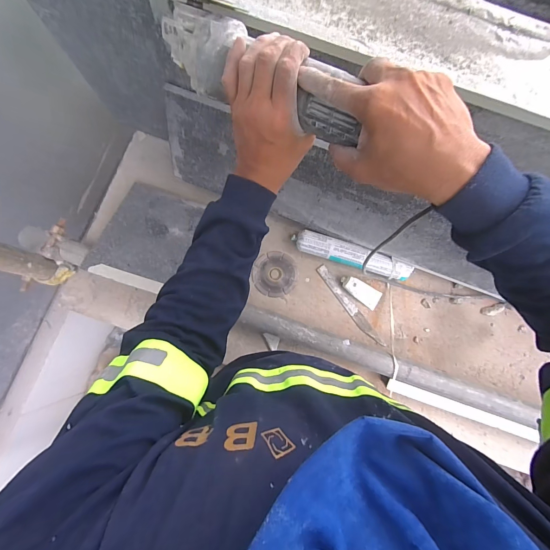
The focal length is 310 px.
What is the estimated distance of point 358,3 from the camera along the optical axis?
386 millimetres

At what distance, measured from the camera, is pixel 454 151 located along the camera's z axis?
0.230m

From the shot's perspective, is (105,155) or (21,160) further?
(105,155)

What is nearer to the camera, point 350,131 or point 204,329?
point 350,131

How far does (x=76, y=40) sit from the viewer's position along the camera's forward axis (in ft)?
1.667

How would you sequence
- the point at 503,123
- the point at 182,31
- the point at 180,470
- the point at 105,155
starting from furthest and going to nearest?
the point at 105,155 > the point at 503,123 > the point at 182,31 > the point at 180,470

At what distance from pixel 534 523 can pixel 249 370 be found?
0.863ft

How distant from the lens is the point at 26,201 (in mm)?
791

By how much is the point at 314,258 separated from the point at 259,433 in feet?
1.721

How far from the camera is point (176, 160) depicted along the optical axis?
0.647 m

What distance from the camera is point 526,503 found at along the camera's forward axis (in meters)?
0.191

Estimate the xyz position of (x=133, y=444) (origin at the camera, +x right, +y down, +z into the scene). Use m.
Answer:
(-0.100, 0.121, 0.218)

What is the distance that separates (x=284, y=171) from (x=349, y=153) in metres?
0.079

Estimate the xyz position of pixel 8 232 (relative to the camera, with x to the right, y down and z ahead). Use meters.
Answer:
(-0.659, -0.106, 0.759)

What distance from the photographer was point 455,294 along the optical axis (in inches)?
28.19

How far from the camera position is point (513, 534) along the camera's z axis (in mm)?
143

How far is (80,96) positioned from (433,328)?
1064mm

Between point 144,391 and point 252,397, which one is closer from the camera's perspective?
point 144,391

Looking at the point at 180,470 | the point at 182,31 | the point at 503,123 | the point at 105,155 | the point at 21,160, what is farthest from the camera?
the point at 105,155

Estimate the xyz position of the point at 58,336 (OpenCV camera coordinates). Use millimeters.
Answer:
(-751, 213, 1063)

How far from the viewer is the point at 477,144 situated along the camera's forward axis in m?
0.233

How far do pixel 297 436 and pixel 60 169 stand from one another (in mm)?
982

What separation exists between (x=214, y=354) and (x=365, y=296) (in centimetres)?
44.0
